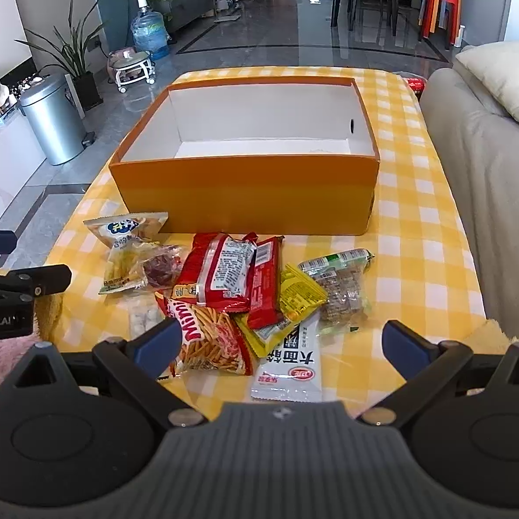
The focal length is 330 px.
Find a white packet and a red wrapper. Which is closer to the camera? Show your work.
White packet: pixel (288, 370), depth ≈ 28.2 cm
Red wrapper: pixel (263, 282), depth ≈ 31.3 cm
Depths: 28.2 < 31.3
Answer: white packet
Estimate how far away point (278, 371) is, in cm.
28.2
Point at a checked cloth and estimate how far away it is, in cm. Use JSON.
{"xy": [419, 230], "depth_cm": 39.0}
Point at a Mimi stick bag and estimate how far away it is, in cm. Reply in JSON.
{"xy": [209, 340], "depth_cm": 26.3}
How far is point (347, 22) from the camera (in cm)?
259.8
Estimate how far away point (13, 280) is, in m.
0.127
